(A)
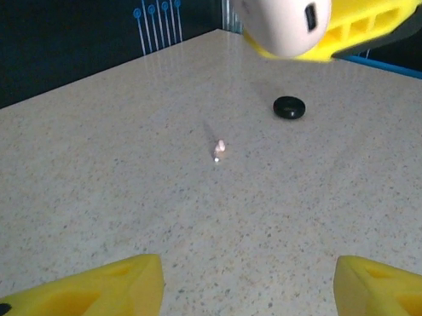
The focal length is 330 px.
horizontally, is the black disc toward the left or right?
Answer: right
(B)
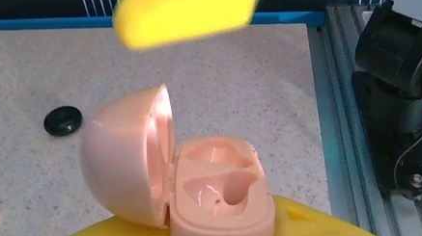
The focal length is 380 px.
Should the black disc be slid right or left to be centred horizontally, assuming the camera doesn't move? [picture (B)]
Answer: right
